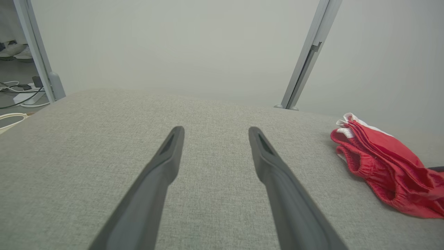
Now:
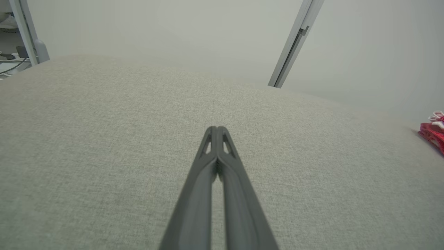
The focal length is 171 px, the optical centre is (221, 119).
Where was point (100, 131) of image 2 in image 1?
[115, 192]
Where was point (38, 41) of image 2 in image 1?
[52, 73]
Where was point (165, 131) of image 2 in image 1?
[184, 185]
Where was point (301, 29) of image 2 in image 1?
[313, 45]
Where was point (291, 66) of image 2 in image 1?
[304, 82]
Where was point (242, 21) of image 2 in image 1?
[251, 42]
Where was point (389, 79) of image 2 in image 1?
[410, 89]
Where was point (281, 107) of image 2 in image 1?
[305, 138]
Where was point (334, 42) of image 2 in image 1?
[349, 56]
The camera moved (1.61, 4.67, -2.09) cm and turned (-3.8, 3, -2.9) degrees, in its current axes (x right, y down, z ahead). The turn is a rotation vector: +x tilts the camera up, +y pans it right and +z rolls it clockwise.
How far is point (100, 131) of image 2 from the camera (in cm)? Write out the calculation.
Match in image 1: (115, 192)
Lens distortion: small
With the camera's turn undone = (115, 192) rotated by (3.8, -3, 2.9) degrees = (102, 176)
Parallax in y = 176 - 131 = 45 px
Pixels from centre = 176 - 119 = 57 px
Depth = (focal length × move down - pixels from centre × move ahead) / parallax = (171 × 4.67 - 57 × (-2.09)) / 45 = (798.57 - (-119.13)) / 45 = 917.7 / 45 = 20.4 cm
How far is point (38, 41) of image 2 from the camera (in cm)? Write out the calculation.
Match in image 1: (52, 73)
Lens distortion: too large to triangulate
Depth by eye ≈ 67.7 cm
